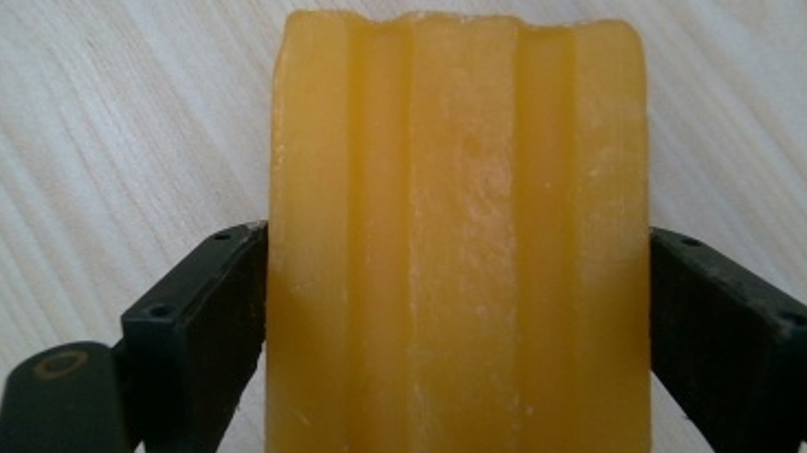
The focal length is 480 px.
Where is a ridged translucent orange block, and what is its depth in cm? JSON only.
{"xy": [460, 273], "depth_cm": 7.4}
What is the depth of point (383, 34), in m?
0.095
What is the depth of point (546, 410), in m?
0.089
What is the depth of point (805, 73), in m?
0.123
